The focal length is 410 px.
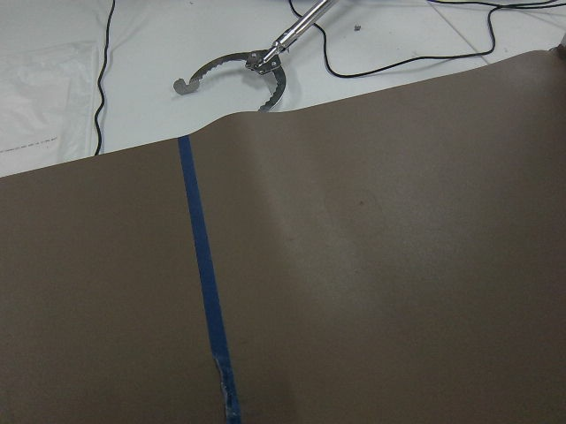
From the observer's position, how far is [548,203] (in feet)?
0.97

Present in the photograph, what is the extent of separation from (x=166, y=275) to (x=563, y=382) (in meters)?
0.25

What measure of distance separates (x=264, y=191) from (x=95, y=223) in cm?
13.0

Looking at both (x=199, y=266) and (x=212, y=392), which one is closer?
(x=212, y=392)

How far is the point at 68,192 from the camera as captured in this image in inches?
13.03

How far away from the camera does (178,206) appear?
315mm

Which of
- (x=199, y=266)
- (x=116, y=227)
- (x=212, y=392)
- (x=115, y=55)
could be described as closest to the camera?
(x=212, y=392)

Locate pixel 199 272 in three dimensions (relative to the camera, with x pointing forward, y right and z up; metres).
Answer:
(0.280, -0.057, -0.040)

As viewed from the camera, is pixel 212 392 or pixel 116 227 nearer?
pixel 212 392

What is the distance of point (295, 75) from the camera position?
0.58 meters

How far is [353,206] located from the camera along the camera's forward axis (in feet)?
1.00

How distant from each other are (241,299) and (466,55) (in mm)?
510

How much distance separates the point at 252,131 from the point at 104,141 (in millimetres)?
258

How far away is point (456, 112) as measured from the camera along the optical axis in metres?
0.36

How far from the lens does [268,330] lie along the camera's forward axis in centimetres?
25.3

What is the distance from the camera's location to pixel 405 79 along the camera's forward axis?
0.56 m

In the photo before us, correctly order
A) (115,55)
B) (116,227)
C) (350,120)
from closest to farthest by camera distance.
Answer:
(116,227), (350,120), (115,55)

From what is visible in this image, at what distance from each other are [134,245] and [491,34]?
0.59m

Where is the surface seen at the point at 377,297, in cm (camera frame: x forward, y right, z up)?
(26.2, 6.0, -5.3)

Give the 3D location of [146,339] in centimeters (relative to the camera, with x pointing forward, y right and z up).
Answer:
(25.5, -8.5, -7.8)

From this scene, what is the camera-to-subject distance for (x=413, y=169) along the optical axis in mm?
322

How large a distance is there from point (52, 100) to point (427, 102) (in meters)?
0.50
